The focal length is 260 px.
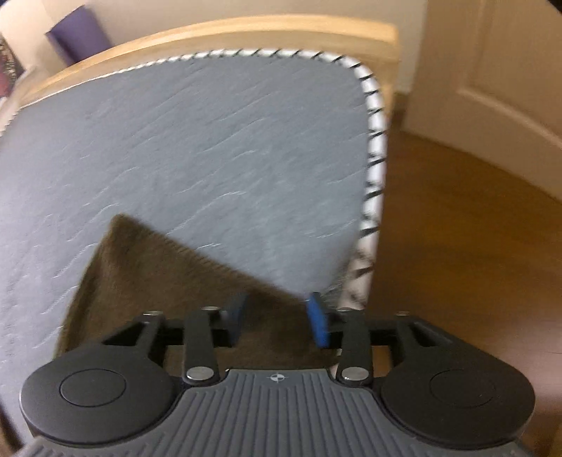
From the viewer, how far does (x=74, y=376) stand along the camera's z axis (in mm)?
48

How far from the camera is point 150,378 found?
5.4 centimetres

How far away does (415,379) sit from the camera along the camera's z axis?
52mm

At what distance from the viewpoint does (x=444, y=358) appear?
0.058 metres

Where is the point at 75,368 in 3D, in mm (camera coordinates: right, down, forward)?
(-53, 34, 50)

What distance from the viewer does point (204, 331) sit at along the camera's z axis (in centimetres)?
8.3

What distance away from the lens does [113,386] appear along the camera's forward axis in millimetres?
48

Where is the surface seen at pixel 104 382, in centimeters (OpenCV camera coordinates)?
(-4.1, 3.4, 4.8)

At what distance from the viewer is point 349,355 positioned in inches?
2.69

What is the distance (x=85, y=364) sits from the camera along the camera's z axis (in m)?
0.053

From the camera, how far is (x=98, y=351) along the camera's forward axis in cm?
6.1
